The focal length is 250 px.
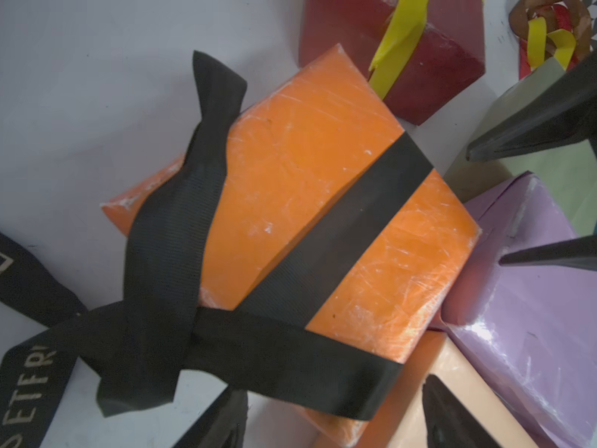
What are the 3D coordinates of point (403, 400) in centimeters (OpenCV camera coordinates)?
(5.9, 9.3, 13.4)

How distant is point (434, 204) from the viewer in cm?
13.7

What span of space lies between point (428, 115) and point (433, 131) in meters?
0.036

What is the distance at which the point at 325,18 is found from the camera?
176 millimetres

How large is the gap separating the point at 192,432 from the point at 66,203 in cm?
15.6

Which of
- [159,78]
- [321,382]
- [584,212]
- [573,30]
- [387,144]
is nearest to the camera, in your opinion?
[321,382]

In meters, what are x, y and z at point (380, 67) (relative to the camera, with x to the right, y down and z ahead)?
(0.065, -0.114, 0.195)

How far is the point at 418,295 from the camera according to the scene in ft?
0.404

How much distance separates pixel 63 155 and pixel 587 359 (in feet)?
1.214

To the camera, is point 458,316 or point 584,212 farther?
point 584,212

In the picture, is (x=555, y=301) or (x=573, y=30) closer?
(x=555, y=301)

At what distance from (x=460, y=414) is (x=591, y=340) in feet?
0.653

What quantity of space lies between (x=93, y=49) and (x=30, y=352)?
17.7 centimetres

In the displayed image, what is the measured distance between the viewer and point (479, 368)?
147mm

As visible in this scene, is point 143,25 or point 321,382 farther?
point 143,25

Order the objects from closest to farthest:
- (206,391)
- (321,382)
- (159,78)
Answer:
(321,382) < (206,391) < (159,78)

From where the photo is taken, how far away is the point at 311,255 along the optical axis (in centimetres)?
11.2

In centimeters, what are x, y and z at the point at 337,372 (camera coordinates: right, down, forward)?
(1.7, 6.0, 10.6)

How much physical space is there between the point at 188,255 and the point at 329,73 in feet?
0.363

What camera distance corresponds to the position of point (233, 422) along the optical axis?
7.6cm

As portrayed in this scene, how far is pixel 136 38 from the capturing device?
0.637 feet

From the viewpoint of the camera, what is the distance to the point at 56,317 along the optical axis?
144 mm

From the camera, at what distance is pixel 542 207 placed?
0.169 m
